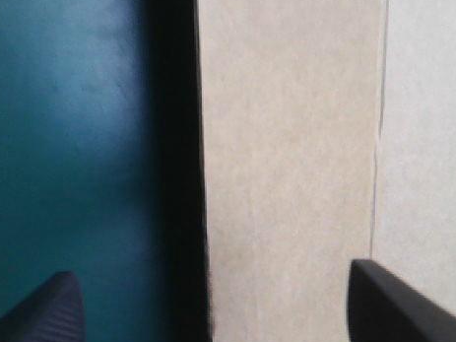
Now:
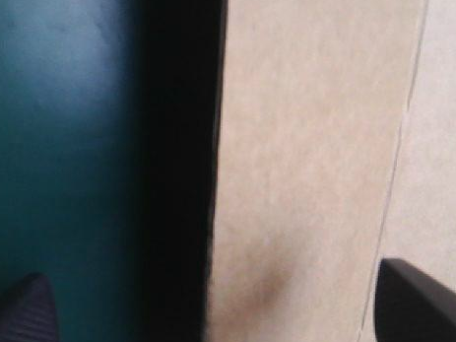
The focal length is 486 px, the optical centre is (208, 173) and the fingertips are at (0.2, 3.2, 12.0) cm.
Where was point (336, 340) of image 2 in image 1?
out of view
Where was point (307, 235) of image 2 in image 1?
[292, 243]
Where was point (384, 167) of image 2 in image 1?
[363, 188]
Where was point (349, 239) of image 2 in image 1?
[335, 250]
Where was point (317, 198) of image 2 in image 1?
[297, 212]
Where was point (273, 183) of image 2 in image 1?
[254, 198]
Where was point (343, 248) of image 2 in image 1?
[330, 258]
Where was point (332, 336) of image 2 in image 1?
[332, 339]
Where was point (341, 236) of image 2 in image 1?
[326, 247]
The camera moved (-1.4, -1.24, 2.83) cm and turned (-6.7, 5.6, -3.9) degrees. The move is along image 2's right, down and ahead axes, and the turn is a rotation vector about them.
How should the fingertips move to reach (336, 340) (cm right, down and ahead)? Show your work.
Same point in image 1: out of view, so can't triangulate
Estimated depth ≈ 17.2 cm
Right of the camera = (x − centre x) × depth ÷ focal length = (336 − 208) × 17.2 ÷ 486 = 4.5 cm
Down from the camera = (y − centre y) × depth ÷ focal length = (340 − 173) × 17.2 ÷ 486 = 5.9 cm
Offset = (right, down, depth) − fingertips = (4.5, 5.9, 17.2) − (0.2, 3.2, 12.0) = (4.3, 2.7, 5.2) cm
Would the fingertips close on that exact spot? no
